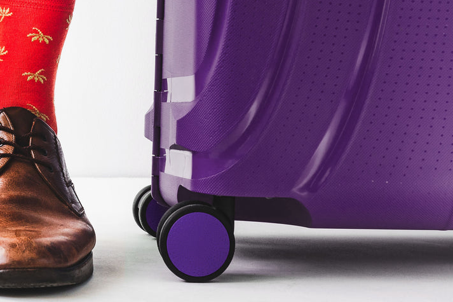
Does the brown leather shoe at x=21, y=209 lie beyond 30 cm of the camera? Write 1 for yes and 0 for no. 1
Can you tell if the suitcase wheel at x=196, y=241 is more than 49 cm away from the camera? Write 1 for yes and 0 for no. 1
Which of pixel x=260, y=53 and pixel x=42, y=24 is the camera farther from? Pixel x=42, y=24.
